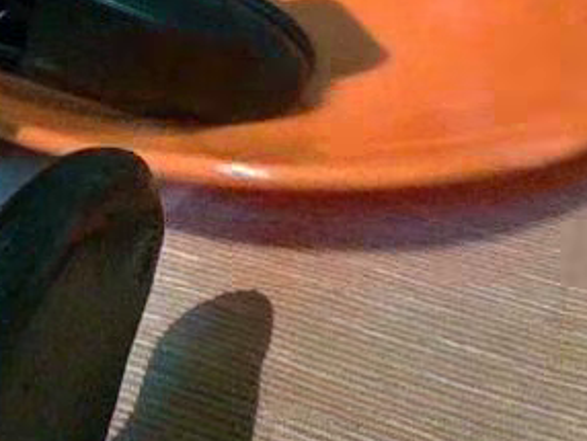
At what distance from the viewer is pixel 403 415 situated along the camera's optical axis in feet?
0.367

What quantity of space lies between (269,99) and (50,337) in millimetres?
101

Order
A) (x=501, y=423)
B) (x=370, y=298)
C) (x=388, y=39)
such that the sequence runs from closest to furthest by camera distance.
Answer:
(x=501, y=423)
(x=370, y=298)
(x=388, y=39)

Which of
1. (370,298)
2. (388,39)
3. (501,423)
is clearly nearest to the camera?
(501,423)

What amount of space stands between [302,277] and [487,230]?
1.33 inches

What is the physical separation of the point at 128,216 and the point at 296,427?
0.039 m

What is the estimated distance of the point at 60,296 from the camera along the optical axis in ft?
0.249

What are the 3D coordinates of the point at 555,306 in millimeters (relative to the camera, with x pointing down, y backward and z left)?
(13, -126, -40)

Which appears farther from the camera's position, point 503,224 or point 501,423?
point 503,224

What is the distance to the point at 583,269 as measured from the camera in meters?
0.133

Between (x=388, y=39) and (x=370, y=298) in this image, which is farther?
(x=388, y=39)

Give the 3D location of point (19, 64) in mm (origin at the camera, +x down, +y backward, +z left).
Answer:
(-27, -142, 46)

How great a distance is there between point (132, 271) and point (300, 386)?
0.035 m

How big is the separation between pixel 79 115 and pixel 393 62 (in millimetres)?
74

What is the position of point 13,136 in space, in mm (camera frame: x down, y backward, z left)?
(-16, -153, 51)

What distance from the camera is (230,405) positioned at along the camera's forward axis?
0.116m

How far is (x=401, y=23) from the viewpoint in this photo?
8.33 inches

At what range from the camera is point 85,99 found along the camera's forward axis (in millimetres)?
167

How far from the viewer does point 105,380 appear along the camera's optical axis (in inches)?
3.44

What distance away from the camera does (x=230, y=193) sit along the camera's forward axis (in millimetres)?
157

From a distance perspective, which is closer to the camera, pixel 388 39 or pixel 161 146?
pixel 161 146

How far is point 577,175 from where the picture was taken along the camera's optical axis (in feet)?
0.503
